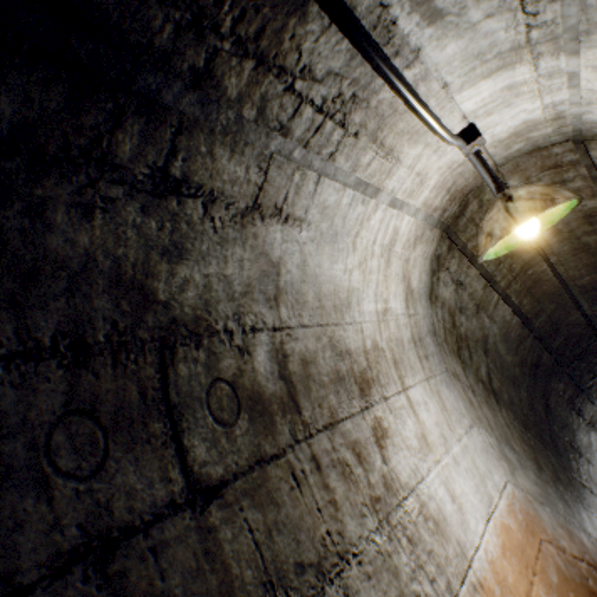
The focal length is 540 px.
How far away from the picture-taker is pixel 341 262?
1.96m

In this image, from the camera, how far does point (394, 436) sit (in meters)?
2.02

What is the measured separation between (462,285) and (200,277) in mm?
2242

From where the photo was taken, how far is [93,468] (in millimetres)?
1001

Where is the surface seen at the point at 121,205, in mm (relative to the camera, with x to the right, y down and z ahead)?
(-330, -182, 1097)

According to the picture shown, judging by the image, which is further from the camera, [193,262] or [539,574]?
[539,574]

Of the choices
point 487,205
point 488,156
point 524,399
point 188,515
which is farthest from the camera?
point 524,399

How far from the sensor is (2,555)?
33.3 inches

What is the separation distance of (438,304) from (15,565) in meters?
2.56

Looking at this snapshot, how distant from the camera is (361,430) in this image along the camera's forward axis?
1.84 metres

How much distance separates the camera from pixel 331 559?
140 cm

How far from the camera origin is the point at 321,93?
1.42m

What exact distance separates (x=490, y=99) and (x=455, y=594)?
5.84ft

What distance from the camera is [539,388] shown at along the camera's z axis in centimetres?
391

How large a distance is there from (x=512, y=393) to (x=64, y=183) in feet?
11.0

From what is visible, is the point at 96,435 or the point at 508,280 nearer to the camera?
the point at 96,435

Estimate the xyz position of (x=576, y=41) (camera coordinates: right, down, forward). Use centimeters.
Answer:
(88, -82, 155)

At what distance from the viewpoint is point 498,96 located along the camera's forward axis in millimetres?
1959

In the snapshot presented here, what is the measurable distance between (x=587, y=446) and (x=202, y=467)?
14.7 ft

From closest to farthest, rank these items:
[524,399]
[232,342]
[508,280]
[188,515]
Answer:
[188,515] < [232,342] < [508,280] < [524,399]

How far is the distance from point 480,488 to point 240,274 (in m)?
1.69

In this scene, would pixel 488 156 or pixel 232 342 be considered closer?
pixel 232 342

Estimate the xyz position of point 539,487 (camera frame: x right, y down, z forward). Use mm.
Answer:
(1509, 1182, 3212)
